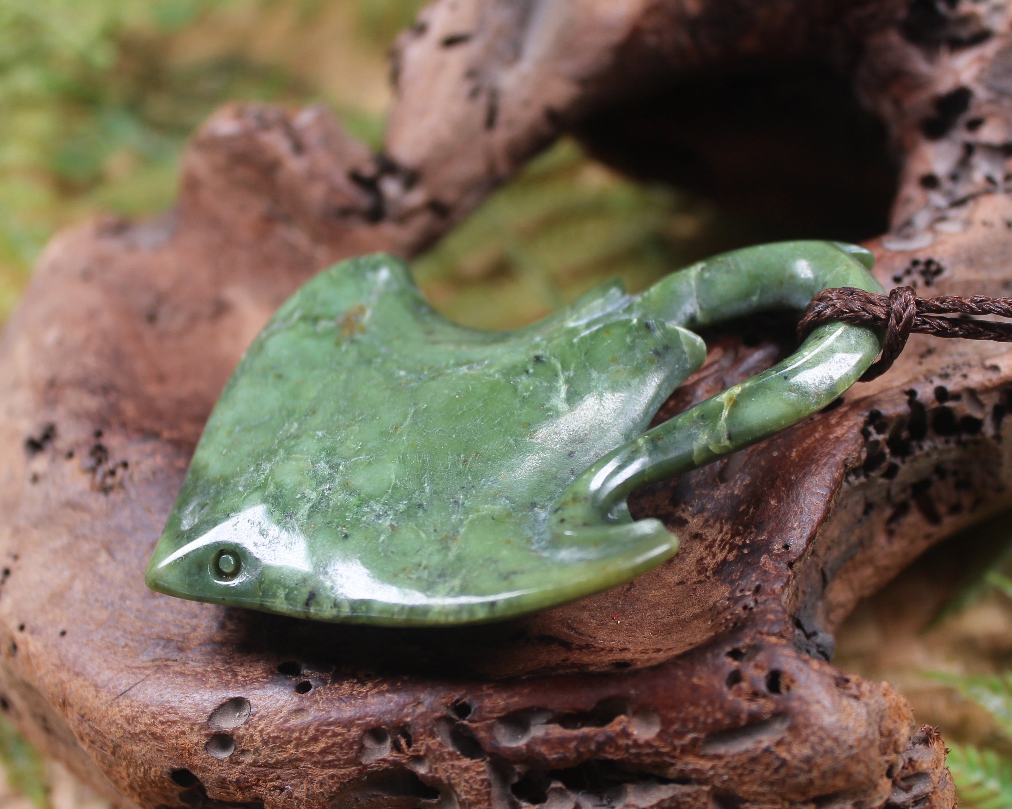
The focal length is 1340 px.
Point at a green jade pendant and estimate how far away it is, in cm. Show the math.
Location: (481, 439)
Opposite edges: (162, 535), (875, 333)
Size in the image = √((875 - 162)² + (535 - 333)²) = 741 px
Real size ≈ 5.6 cm
Depth = focal length · real size / size in the image = 1340 · 5.6 / 741 = 10.1 cm
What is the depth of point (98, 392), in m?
0.128
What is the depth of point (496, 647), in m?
0.101
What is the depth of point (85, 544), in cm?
11.7
